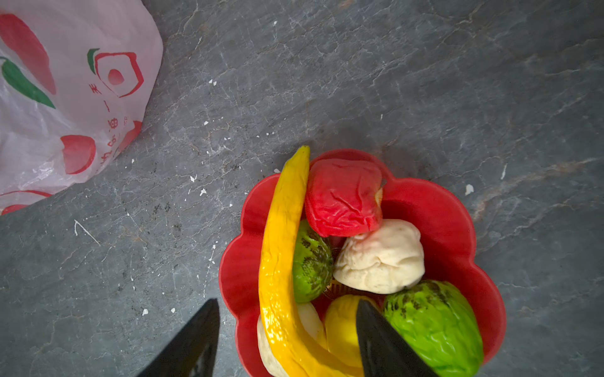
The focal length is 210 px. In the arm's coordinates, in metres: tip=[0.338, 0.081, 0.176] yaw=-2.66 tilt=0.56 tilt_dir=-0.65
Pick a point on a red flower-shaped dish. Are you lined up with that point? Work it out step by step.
Red flower-shaped dish: pixel (418, 202)
Where the gripper would land: (315, 251)
Gap right in the picture: about 0.092 m
Gap up in the picture: about 0.041 m
Picture right, in the arm's axes = (cos(yaw), sin(yaw)) = (cos(-2.66), sin(-2.66)) = (-0.886, -0.463)
Picture up, in the arm's axes = (-sin(yaw), cos(yaw)) = (0.463, -0.886)
Move = gap right * picture right + gap up * picture up = 0.092 * (-0.886, -0.463) + 0.041 * (0.463, -0.886) = (-0.063, -0.079) m
Goal = tip + move = (0.338, 0.081) + (-0.063, -0.079) = (0.275, 0.002) m
Distance to move = sqrt((-0.063)^2 + (-0.079)^2) = 0.101 m
Lined up (within 0.02 m)? 0.101 >= 0.02, so no
